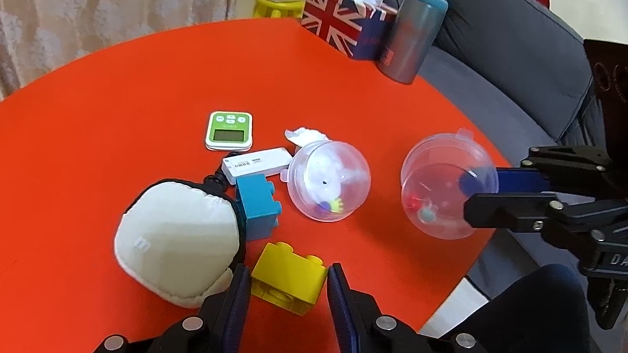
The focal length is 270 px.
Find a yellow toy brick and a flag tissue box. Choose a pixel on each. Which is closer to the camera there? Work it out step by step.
Yellow toy brick: pixel (288, 283), depth ~ 11.5 cm
Flag tissue box: pixel (349, 21), depth ~ 33.8 cm
Comparison: 11.5 < 33.8
Answer: yellow toy brick
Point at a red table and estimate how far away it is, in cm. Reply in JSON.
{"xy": [68, 156], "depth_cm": 18.8}
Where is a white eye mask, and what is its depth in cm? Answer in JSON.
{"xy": [179, 239], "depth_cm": 15.3}
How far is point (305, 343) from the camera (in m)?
0.15
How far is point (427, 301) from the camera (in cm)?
17.4
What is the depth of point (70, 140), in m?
0.20
